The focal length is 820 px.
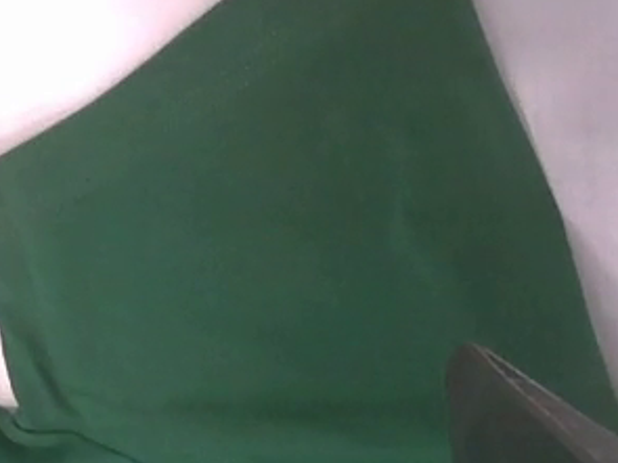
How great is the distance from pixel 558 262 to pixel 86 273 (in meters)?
0.153

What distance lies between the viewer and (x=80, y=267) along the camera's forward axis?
27.7cm

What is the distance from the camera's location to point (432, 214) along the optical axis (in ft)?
0.736

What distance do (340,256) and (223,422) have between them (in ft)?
0.244

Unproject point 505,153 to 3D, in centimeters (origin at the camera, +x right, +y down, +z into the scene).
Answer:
(5.1, -2.0, 21.5)

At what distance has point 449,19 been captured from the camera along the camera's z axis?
0.689 ft

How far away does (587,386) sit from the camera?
0.225 m

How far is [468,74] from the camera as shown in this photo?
21.2 centimetres

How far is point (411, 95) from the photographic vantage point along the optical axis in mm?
218

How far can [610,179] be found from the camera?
0.702 feet

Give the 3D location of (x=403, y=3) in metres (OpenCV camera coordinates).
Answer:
(0.024, -0.059, 0.212)

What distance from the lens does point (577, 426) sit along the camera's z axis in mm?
110

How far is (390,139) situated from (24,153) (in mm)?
132

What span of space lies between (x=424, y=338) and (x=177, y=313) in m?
0.083

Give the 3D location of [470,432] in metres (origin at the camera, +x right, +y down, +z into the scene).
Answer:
(0.027, 0.034, 0.139)

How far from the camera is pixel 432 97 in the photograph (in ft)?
0.709

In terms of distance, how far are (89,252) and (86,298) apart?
0.058ft

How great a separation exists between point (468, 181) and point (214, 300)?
0.089 meters
